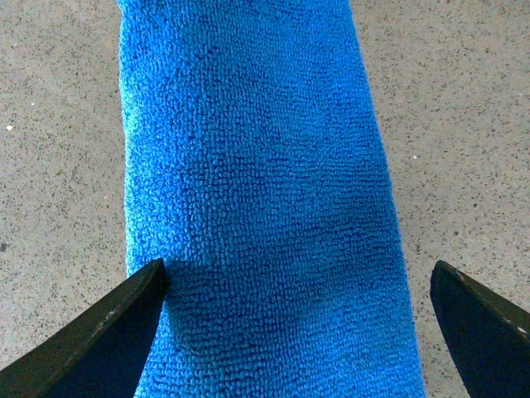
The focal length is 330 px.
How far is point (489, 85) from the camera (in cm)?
25.5
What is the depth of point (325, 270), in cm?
11.1
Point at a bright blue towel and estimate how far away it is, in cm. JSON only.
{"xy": [258, 182], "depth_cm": 10.6}
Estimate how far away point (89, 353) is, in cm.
6.4
